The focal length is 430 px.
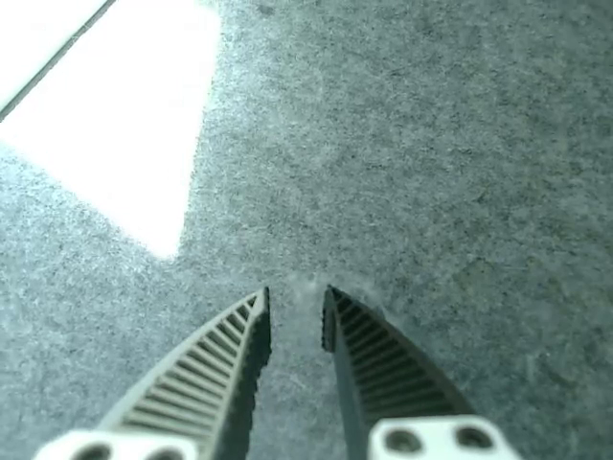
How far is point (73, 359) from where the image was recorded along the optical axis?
7.18 inches

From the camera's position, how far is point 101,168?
0.714 feet

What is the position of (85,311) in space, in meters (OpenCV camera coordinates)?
(-0.096, 0.036, 0.190)

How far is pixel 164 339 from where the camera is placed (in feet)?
0.61

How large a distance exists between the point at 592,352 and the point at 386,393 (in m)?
0.13

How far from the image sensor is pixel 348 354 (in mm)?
106

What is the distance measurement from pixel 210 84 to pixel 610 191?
208 mm

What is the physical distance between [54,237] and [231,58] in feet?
0.43

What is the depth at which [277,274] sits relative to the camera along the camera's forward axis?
195 mm

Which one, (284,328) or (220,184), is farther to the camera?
(220,184)

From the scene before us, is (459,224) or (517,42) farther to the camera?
(517,42)

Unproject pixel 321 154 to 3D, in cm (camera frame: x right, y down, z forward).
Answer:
(0.8, -3.8, 21.8)

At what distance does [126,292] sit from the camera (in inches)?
7.62

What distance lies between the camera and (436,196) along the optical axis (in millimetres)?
207

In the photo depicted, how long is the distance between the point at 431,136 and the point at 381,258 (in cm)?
7.1

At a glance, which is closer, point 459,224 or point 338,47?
point 459,224

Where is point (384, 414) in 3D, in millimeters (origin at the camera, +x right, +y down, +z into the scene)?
(16, 36, 86)

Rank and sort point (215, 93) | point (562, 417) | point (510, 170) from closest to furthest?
1. point (562, 417)
2. point (510, 170)
3. point (215, 93)

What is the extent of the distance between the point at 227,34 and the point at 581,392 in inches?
9.71

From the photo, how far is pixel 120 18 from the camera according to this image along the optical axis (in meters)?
0.25

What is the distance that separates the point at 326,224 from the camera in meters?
0.20

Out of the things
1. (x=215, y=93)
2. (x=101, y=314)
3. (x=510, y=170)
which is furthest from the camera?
(x=215, y=93)

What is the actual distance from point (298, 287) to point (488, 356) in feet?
0.28
